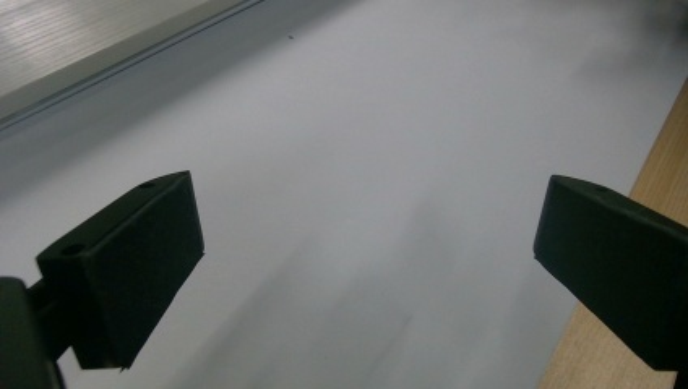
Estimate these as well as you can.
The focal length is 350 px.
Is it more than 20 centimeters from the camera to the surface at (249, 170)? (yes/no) no
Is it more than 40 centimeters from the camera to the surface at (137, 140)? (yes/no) no
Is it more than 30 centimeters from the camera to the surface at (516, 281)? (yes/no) no
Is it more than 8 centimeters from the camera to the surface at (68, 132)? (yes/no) yes
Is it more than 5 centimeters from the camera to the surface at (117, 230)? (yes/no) yes
